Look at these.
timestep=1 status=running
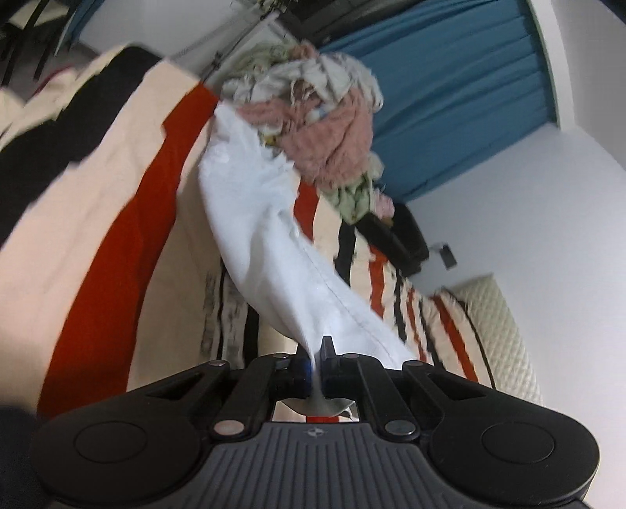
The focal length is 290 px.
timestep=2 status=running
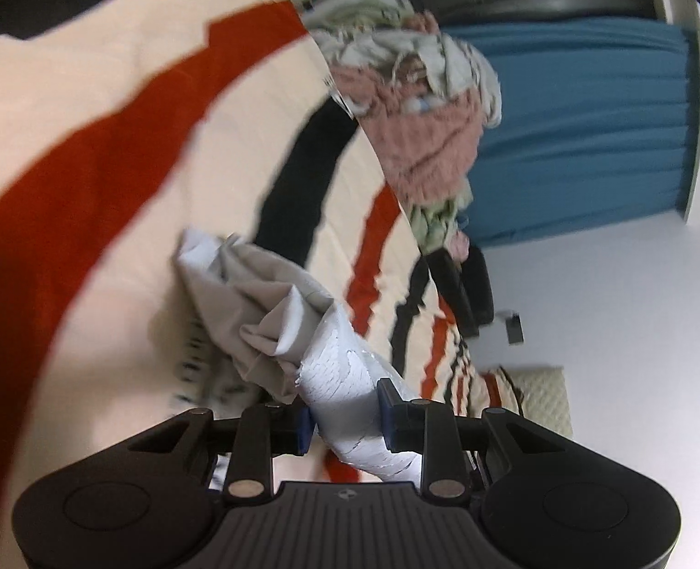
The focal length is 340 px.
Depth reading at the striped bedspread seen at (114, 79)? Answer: Approximately 0.14 m.
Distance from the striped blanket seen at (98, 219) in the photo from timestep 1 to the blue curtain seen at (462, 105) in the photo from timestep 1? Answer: Just about 2.16 m.
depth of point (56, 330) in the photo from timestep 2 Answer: Maybe 0.12 m.
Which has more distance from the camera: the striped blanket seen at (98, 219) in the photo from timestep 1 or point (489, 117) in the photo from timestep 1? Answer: Farther: point (489, 117) in the photo from timestep 1
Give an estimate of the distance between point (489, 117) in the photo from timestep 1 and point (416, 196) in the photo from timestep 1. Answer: Somewhere around 0.91 m.
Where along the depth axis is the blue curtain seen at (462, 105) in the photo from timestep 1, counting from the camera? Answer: That's 1.63 m.
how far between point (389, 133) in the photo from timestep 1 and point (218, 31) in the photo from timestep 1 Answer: That's roughly 1.29 m.
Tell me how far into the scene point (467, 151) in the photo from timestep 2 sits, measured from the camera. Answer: 1.23 m from the camera.
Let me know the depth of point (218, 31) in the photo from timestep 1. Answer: That's 1.05 m.
